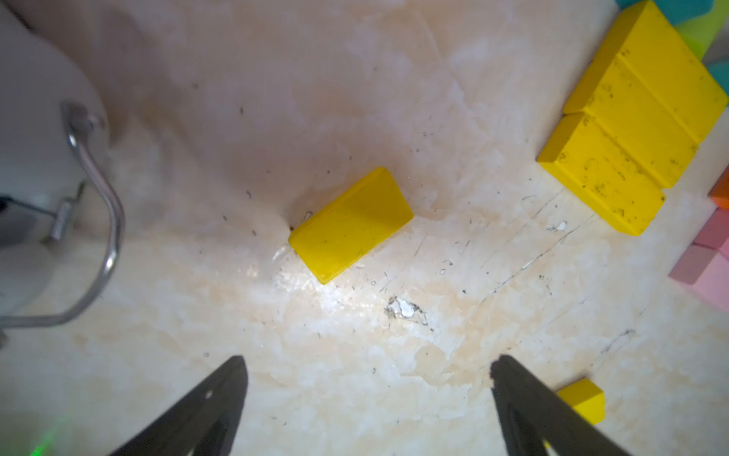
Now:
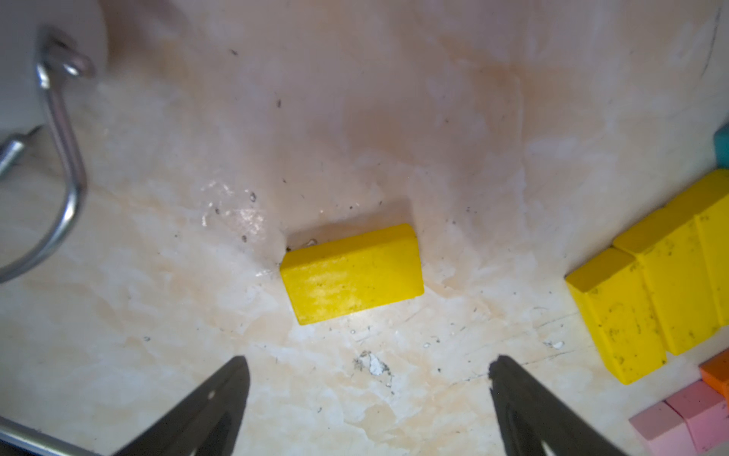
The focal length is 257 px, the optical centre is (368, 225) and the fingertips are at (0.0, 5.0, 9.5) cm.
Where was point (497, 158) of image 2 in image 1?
[429, 81]
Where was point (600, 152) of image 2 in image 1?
[512, 40]
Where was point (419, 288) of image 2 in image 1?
[409, 215]
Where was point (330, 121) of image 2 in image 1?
[285, 108]
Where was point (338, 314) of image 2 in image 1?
[350, 262]
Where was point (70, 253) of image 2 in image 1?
[124, 298]
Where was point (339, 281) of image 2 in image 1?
[339, 232]
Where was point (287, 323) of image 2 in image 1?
[316, 295]
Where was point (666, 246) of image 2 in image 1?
[605, 90]
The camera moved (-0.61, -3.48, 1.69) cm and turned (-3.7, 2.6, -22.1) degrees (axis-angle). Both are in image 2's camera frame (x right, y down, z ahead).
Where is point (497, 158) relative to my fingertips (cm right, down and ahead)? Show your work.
Match in image 1: (429, 81)
Lens distortion: small, but non-square pixels can throw off triangulation
Depth by eye ≈ 11.5 cm
Right of the camera ≈ 5.8 cm
Down from the camera ≈ -2.8 cm
Offset = (right, down, depth) - fingertips = (5.8, -2.8, 11.5) - (0.0, 5.0, 9.5) = (5.8, -7.8, 2.0) cm
If I closed now, would that point be between the fingertips? no
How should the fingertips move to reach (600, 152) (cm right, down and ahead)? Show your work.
Match in image 1: (512, 40)
Lens distortion: small, but non-square pixels can throw off triangulation
Depth by eye ≈ 12.0 cm
Right of the camera ≈ 10.9 cm
Down from the camera ≈ -3.2 cm
Offset = (right, down, depth) - fingertips = (10.9, -3.2, 12.0) - (0.0, 5.0, 9.5) = (10.9, -8.2, 2.5) cm
If I closed now, would that point be between the fingertips? no
